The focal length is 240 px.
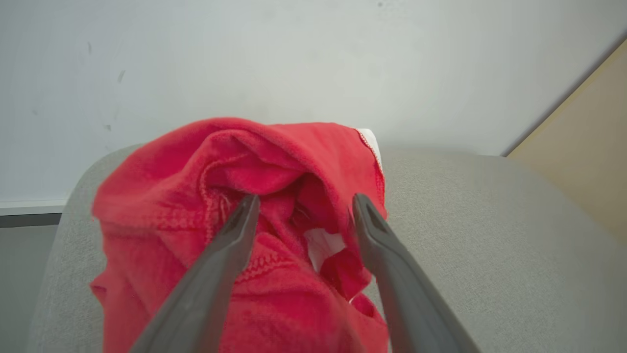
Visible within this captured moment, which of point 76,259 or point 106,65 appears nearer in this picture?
point 76,259

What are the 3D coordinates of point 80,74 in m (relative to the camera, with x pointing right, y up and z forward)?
(-0.331, 0.172, 0.318)

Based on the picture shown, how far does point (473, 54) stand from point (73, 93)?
0.688 metres

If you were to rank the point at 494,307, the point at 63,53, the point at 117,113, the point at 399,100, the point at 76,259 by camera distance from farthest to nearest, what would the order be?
the point at 399,100
the point at 117,113
the point at 63,53
the point at 494,307
the point at 76,259

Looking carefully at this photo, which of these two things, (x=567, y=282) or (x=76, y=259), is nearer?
(x=76, y=259)

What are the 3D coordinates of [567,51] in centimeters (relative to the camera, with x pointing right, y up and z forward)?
(57.1, 32.5, 49.3)

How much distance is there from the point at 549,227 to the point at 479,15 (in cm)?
36.9

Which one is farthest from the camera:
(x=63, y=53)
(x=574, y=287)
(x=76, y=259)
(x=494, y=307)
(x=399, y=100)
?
(x=399, y=100)

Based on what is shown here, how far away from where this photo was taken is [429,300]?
6.4 cm

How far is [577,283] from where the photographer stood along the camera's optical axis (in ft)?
0.865

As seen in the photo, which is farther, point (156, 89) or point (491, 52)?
point (491, 52)

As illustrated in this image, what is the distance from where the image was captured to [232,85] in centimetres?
38.7

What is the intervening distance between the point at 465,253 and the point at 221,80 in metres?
0.418

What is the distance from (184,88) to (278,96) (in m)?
0.151

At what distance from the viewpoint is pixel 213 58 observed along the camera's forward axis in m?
0.351

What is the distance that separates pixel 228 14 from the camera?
0.316 meters

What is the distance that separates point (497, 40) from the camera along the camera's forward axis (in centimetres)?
43.5

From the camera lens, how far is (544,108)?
62.6cm

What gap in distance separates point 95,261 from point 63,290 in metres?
0.032

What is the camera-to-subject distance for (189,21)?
31.1 centimetres

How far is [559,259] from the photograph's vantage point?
0.946 ft

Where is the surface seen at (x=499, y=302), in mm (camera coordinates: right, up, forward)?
(179, -102, 222)

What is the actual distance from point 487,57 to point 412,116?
17.6cm
